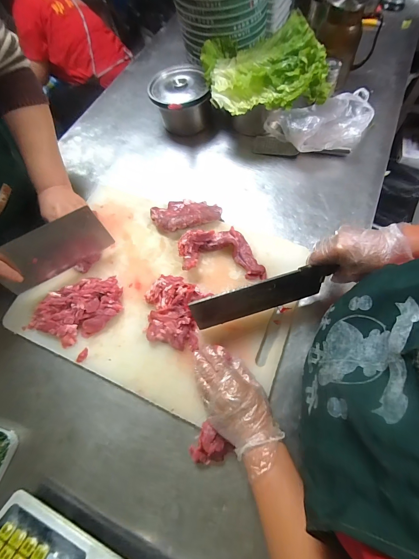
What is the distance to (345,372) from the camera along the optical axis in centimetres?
24.3

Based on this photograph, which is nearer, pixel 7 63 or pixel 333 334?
pixel 333 334

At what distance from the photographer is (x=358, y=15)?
1.842 feet

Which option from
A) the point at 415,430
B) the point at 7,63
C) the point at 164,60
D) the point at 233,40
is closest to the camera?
the point at 415,430

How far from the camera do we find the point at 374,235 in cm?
34.0

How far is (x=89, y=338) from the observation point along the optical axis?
49.2 centimetres

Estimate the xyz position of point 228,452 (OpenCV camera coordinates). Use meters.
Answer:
(0.030, 0.241, 0.411)

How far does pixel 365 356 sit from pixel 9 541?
479mm

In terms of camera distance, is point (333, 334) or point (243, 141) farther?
point (243, 141)

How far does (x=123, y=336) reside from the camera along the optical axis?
0.49 metres

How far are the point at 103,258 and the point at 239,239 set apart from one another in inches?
10.52

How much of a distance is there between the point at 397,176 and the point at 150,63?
123.4 cm

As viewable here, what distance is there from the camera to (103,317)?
1.593ft

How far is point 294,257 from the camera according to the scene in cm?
49.6

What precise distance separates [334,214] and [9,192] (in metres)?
0.65

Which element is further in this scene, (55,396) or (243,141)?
(243,141)

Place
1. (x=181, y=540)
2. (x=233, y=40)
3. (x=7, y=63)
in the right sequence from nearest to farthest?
(x=181, y=540), (x=7, y=63), (x=233, y=40)

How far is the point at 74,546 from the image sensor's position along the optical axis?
0.38m

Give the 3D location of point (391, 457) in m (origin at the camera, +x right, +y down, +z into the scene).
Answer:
(0.119, 0.114, 0.179)

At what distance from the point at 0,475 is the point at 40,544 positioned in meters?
0.11

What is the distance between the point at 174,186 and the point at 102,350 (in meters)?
0.37

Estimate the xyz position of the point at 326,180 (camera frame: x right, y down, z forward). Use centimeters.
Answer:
(26.0, -22.1, 56.0)

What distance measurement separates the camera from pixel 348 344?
0.879 ft
